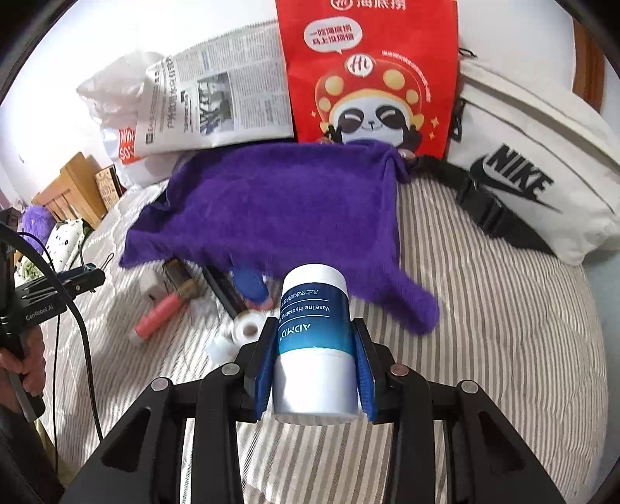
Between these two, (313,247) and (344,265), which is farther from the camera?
(313,247)

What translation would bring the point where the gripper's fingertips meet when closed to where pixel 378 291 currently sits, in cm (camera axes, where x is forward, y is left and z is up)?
(5.3, -4.9, 1.5)

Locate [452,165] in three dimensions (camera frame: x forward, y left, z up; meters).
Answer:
(0.274, -0.194, 0.138)

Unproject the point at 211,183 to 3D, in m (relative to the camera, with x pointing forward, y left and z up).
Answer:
(0.341, 0.167, 0.128)

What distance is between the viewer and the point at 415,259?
220 mm

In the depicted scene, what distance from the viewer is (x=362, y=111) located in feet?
0.872

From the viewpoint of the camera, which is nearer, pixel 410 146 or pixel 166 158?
pixel 410 146

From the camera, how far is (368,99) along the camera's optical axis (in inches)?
9.90

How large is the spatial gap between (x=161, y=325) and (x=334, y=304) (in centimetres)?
20.0

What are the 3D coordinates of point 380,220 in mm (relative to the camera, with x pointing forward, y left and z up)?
(218, -62, 42)

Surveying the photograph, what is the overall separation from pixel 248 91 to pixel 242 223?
0.683 ft

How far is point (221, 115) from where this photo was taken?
302 mm

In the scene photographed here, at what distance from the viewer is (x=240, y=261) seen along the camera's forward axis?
21.0cm

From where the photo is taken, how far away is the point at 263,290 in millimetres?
182

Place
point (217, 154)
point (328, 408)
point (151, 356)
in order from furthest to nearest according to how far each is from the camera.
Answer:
1. point (217, 154)
2. point (151, 356)
3. point (328, 408)

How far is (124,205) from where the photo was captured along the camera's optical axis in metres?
0.376

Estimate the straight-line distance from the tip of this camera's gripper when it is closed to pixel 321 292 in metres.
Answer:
0.032

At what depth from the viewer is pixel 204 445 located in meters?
0.042

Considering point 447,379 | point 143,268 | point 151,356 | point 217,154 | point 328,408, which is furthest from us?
point 217,154

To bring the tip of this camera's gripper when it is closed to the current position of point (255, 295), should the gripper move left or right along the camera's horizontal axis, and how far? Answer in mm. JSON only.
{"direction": "left", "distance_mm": 48}

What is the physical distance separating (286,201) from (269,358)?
9.15 inches

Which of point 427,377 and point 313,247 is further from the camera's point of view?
point 313,247

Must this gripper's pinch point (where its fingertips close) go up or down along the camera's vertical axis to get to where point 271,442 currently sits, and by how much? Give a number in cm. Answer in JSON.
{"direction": "down", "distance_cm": 9.4}

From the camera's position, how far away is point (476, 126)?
216 millimetres

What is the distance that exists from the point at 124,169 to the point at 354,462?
0.582 meters

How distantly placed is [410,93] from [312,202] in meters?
0.198

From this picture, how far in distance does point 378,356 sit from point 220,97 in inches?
15.62
